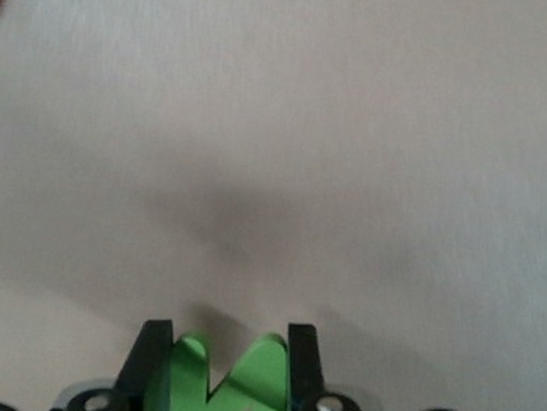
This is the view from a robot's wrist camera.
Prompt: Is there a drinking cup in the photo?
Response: No, there is no cup in view.

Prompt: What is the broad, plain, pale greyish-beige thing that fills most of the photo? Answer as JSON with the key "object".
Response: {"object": "flat surface"}

Prompt: Give an estimate of the distance between the spot at column 226, row 399 and pixel column 543, row 33. Use a full sentence.
Response: A straight line from the spot at column 226, row 399 to pixel column 543, row 33 would be 5.3 in long.

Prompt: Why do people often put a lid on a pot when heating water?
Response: A lid keeps heat and steam in, so the water boils sooner.

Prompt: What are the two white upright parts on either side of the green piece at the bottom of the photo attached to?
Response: Those upright parts are black, not white, and they look like part of the gripper.

Prompt: Which of the spot at column 226, row 399 or pixel column 91, row 243 is the shorter distance from the camera? Use a full sentence.
Response: In this photo, of the spot at column 226, row 399 and pixel column 91, row 243, the one closer to the camera is the spot at column 226, row 399.

